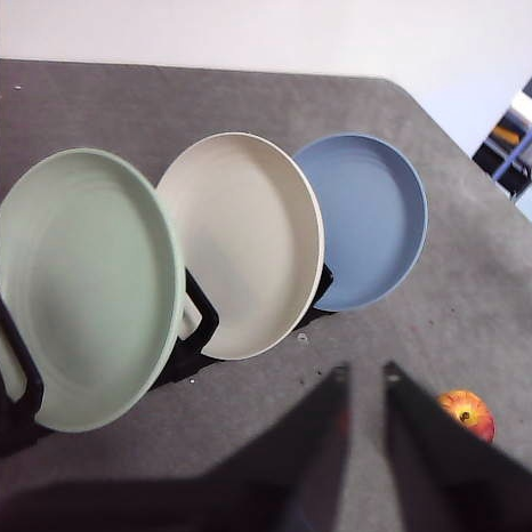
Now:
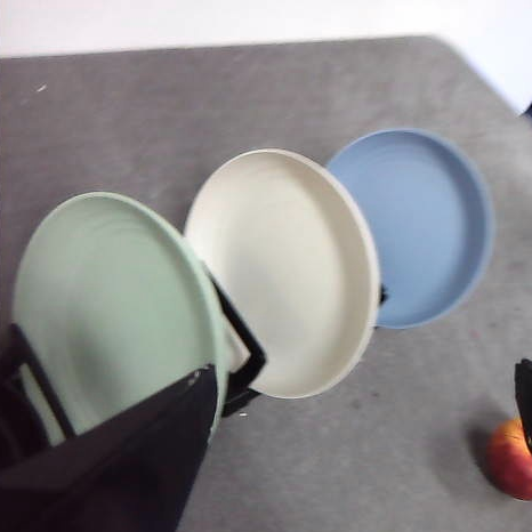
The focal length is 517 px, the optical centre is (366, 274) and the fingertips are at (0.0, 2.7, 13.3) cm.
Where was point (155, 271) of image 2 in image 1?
[124, 224]
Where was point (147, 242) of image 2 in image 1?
[118, 199]
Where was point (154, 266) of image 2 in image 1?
[123, 220]
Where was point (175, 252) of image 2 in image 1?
[145, 203]
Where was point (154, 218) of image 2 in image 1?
[129, 169]
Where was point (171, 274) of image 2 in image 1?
[139, 228]
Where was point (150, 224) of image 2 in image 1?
[123, 178]
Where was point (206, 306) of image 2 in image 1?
[172, 250]
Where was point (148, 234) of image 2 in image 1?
[120, 191]
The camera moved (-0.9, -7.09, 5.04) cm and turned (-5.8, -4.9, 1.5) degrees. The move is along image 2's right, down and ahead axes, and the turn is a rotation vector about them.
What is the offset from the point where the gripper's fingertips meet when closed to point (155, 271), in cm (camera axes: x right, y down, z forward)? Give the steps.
Match in image 1: (124, 224)
Lens distortion: small
Corrected for the turn = (124, 224) rotated by (5.8, 4.9, -1.5) degrees = (171, 179)
Parallax in y = 179 - 271 = -92 px
Pixels from centre = 179 - 274 = -95 px
Depth = (focal length * move down - pixels from centre * move ahead) / parallax = (517 * (-7.09) - (-95) * 5.04) / (-92) = (-3665.53 - (-478.8)) / (-92) = -3186.73 / (-92) = 34.6 cm
Right of the camera = (x - centre x) * depth / focal length = (155 - 366) * 34.6 / 517 = -14.1 cm
Down from the camera = (y - centre y) * depth / focal length = (271 - 274) * 34.6 / 517 = -0.2 cm
Offset = (right, down, depth) - fingertips = (-14.1, -0.2, 34.6) - (0.0, 2.7, 13.3) = (-14.1, -2.9, 21.3) cm
Between the fingers? no
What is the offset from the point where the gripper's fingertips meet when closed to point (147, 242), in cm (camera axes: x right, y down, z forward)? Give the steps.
Match in image 1: (118, 199)
Lens distortion: small
Corrected for the turn = (118, 199) rotated by (5.8, 4.9, -1.5) degrees = (164, 154)
Parallax in y = 154 - 242 = -88 px
Pixels from centre = 154 - 274 = -120 px
Depth = (focal length * move down - pixels from centre * move ahead) / parallax = (517 * (-7.09) - (-120) * 5.04) / (-88) = (-3665.53 - (-604.8)) / (-88) = -3060.73 / (-88) = 34.8 cm
Right of the camera = (x - centre x) * depth / focal length = (147 - 366) * 34.8 / 517 = -14.7 cm
Down from the camera = (y - centre y) * depth / focal length = (242 - 274) * 34.8 / 517 = -2.2 cm
Offset = (right, down, depth) - fingertips = (-14.7, -2.2, 34.8) - (0.0, 2.7, 13.3) = (-14.7, -4.9, 21.5) cm
Between the fingers? no
